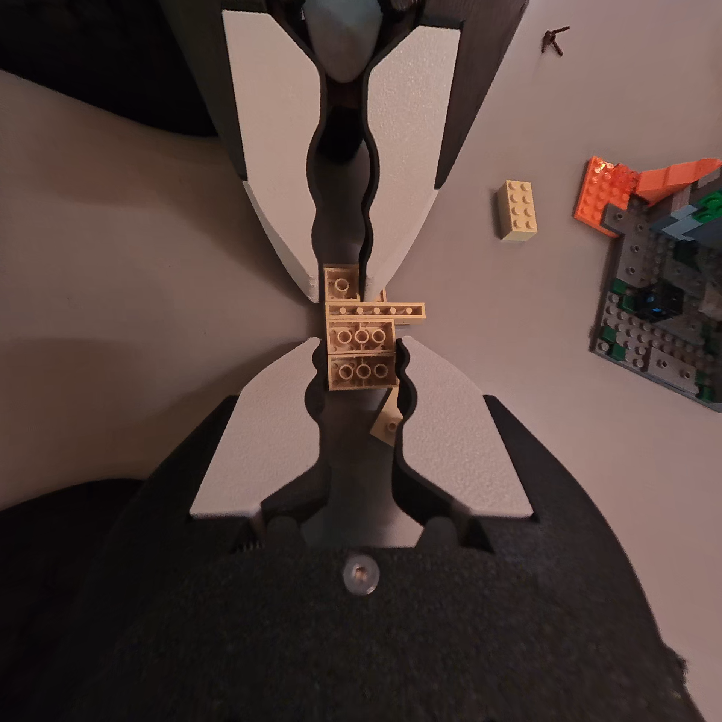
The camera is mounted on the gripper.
Question: Depth to pixel (106, 381), please. Give it in cm. Reply in plain English.
Answer: The distance between the lens and pixel (106, 381) is 13.1 cm.

Question: Depth to pixel (366, 177), please. Give it in cm. Reply in plain English.
Answer: The distance between the lens and pixel (366, 177) is 17.1 cm.

Question: Depth to pixel (266, 168), please. Give it in cm. Reply in plain English.
Answer: The distance between the lens and pixel (266, 168) is 10.4 cm.

Question: Depth to pixel (232, 140), please. Give it in cm. Reply in plain English.
Answer: The distance between the lens and pixel (232, 140) is 9.9 cm.

Question: Depth to pixel (522, 141), please. Give it in cm. Reply in plain English.
Answer: The distance between the lens and pixel (522, 141) is 19.5 cm.

Question: Depth to pixel (696, 331), please. Give it in cm. Reply in plain English.
Answer: The distance between the lens and pixel (696, 331) is 18.6 cm.

Question: I want to know how far pixel (577, 123) is from the camera. Give it in cm. Reply in plain English.
Answer: Pixel (577, 123) appears at a camera distance of 20.6 cm.

